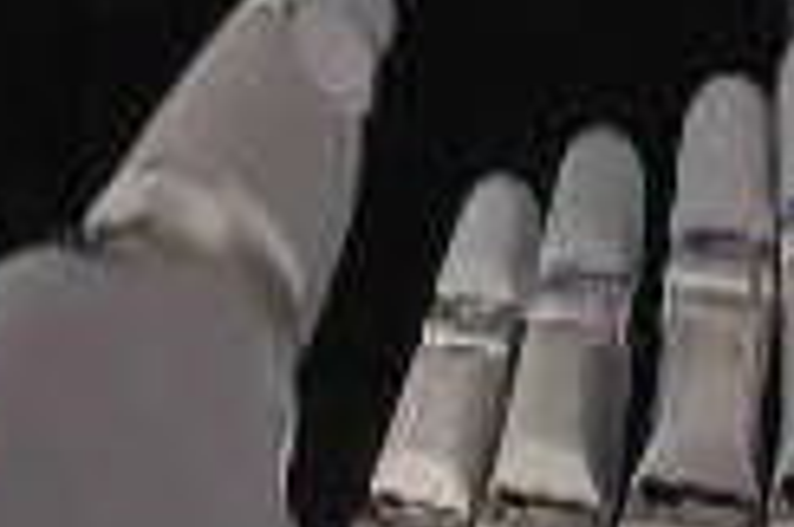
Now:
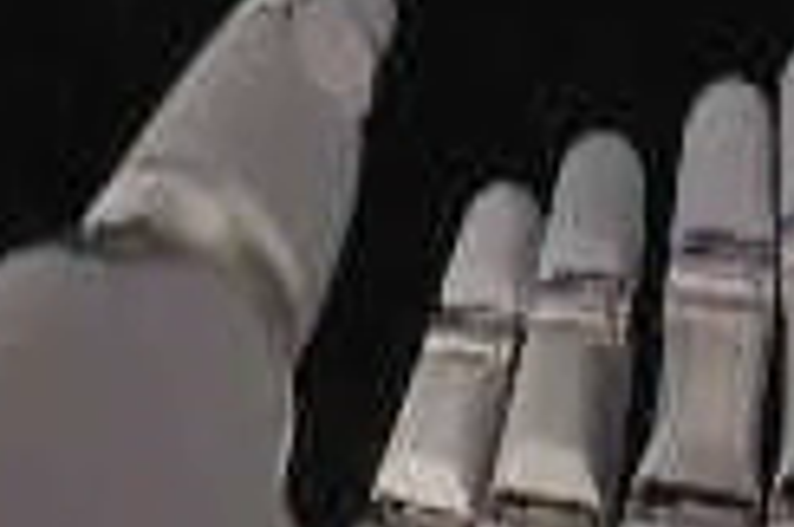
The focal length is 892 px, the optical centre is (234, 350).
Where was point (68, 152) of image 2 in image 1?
[64, 147]
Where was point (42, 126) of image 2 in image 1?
[28, 101]
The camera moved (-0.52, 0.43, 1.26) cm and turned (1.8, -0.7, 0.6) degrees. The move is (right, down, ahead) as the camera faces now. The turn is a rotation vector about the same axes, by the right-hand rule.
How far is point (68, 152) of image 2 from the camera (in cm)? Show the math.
In image 1: (64, 147)
Lens distortion: too large to triangulate
Estimated depth: about 64.3 cm
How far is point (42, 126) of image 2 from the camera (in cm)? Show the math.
In image 1: (28, 101)
Lens distortion: too large to triangulate
Estimated depth: about 65.2 cm
